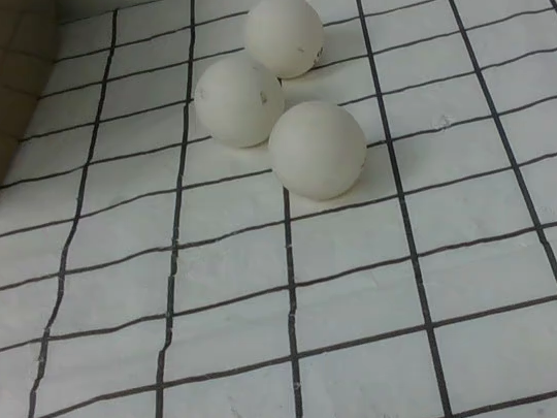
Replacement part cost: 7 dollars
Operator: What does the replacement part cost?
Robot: 7 dollars
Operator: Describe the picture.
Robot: Three white balls sit close together on a white surface marked with a grid of dark lines.
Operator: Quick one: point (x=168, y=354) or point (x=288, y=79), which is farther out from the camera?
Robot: Point (x=288, y=79)
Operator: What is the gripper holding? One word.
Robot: Nothing
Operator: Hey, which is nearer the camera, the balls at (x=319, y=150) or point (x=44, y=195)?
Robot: The balls at (x=319, y=150)
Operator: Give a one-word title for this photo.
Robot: Balls
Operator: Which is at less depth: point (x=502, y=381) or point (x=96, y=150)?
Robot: Point (x=502, y=381)
